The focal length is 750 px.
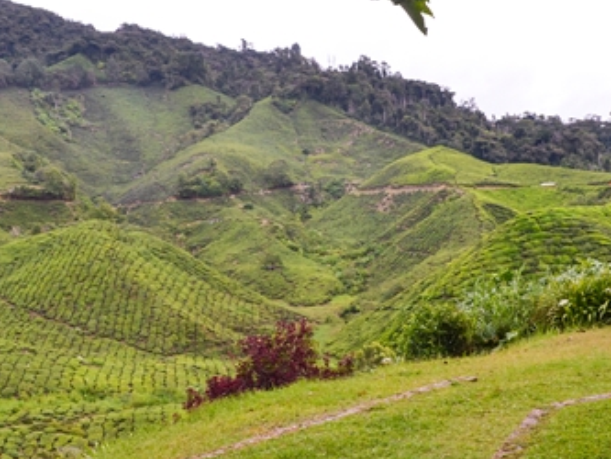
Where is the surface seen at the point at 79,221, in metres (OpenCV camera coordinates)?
(-16.23, -0.62, 54.27)

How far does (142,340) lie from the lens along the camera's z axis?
124 feet

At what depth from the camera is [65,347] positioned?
1420 inches

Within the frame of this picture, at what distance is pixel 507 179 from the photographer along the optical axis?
55.4 m

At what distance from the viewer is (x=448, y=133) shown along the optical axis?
248 ft

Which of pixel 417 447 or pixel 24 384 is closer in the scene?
pixel 417 447

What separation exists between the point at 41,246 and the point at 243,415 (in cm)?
4090

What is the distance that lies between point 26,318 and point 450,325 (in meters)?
32.7

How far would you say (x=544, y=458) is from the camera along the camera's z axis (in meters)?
4.03

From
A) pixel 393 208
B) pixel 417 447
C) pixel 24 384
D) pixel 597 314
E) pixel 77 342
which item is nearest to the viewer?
pixel 417 447

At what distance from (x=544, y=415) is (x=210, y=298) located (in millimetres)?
39066

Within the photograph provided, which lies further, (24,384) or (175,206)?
(175,206)

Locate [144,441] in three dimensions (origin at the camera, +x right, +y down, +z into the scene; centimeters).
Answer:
(-159, 208, 747)

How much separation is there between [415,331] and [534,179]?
1850 inches

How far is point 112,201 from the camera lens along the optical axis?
229ft

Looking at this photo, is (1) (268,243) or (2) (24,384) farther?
(1) (268,243)

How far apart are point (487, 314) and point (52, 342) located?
98.0 feet

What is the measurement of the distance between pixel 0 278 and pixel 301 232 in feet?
69.3

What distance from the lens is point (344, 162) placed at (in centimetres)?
7276

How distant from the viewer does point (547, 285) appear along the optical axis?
1203 cm

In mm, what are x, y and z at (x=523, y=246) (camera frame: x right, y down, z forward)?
(5711, 451, 19380)

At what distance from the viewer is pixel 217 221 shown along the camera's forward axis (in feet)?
189

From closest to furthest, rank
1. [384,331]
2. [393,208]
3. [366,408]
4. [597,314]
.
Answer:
1. [366,408]
2. [597,314]
3. [384,331]
4. [393,208]
